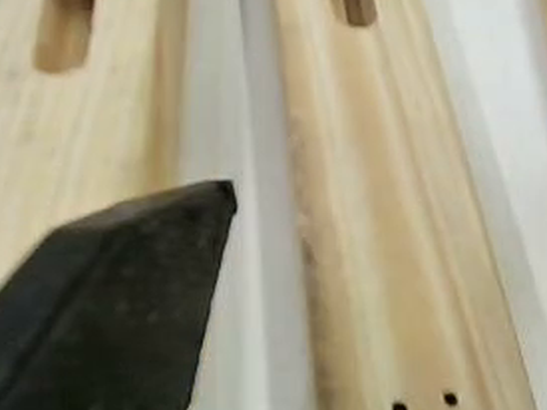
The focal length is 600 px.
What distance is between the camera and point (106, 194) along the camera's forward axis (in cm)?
12.5

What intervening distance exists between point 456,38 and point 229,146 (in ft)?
0.26

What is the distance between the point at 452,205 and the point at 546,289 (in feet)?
0.12

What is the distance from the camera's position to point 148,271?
77 mm

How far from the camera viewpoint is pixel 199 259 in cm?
9.3

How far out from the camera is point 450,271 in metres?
0.12

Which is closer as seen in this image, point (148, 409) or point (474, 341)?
point (148, 409)

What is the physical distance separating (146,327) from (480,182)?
0.10 metres

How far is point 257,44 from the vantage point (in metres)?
0.18

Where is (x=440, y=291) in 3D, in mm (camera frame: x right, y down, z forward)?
(34, 18, 119)

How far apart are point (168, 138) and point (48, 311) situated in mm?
85

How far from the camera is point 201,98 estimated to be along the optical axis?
0.17 metres

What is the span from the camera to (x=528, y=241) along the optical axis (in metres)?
0.15

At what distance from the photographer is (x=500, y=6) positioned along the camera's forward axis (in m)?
0.18

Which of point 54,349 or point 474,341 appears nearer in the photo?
point 54,349

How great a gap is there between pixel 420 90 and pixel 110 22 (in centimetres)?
7.5

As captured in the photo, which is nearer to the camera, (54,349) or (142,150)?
(54,349)

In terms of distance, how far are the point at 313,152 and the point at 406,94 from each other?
0.03m

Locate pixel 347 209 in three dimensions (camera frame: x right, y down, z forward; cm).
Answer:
(1.6, 0.1, 12.8)

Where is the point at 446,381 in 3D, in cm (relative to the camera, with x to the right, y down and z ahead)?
(3.2, 3.3, 11.1)

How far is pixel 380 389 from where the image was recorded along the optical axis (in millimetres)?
111
